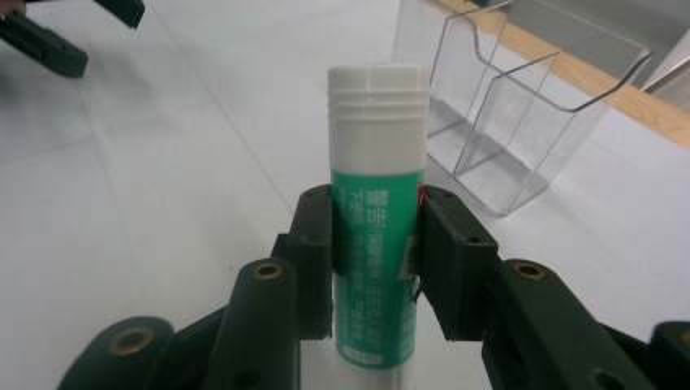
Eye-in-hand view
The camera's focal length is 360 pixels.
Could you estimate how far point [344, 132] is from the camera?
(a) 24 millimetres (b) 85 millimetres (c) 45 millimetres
b
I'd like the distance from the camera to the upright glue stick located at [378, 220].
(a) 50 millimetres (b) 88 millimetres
b
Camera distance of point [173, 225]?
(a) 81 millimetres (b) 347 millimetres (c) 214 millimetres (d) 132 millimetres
c
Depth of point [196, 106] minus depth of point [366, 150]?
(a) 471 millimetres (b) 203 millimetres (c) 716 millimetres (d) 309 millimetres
b
